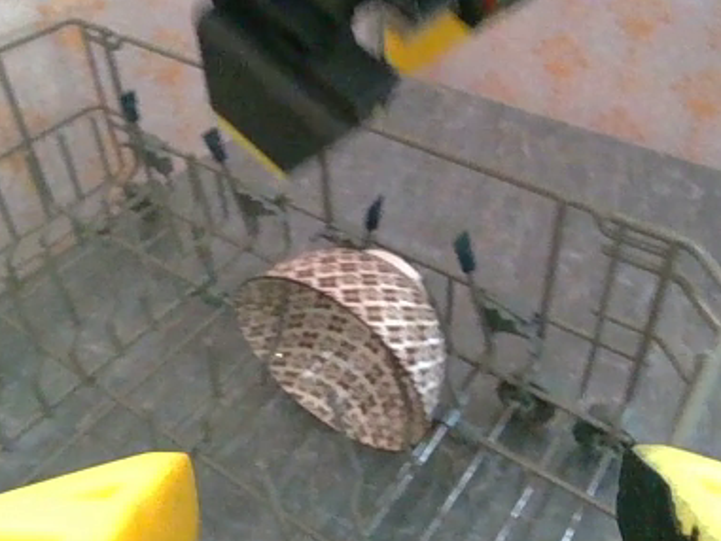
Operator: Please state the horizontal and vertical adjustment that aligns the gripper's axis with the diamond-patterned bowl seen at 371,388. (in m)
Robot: Go 0.015 m left and 0.189 m down.
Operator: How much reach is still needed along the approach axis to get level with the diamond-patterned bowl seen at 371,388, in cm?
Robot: 25.1 cm forward.
